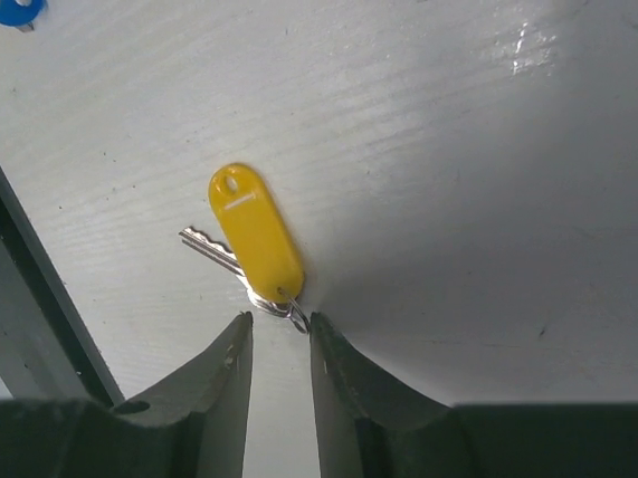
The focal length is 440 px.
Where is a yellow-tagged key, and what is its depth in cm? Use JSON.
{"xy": [258, 237], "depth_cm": 14.4}
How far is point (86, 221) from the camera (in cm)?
19.7
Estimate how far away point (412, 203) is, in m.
0.115
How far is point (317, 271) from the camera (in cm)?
14.1
